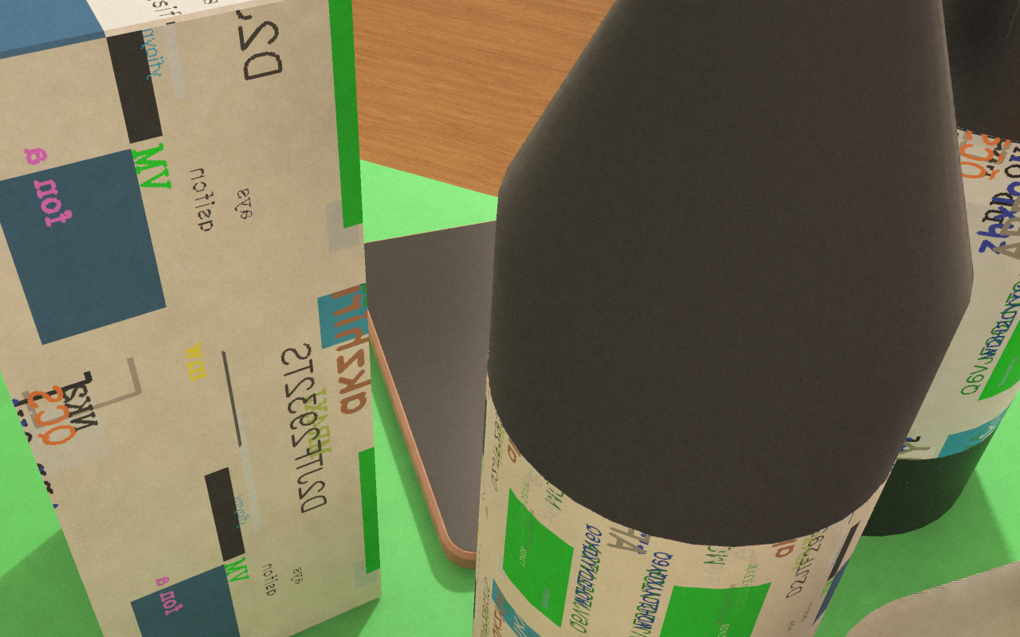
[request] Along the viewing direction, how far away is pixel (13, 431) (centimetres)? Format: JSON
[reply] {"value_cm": 37.5}
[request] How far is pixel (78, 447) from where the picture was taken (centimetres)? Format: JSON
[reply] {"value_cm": 23.5}
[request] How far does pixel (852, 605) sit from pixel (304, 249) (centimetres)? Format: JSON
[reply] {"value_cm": 21.3}
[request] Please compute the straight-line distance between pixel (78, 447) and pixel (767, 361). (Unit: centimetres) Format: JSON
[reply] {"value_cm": 15.5}
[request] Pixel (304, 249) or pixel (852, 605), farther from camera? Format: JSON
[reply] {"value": "pixel (852, 605)"}
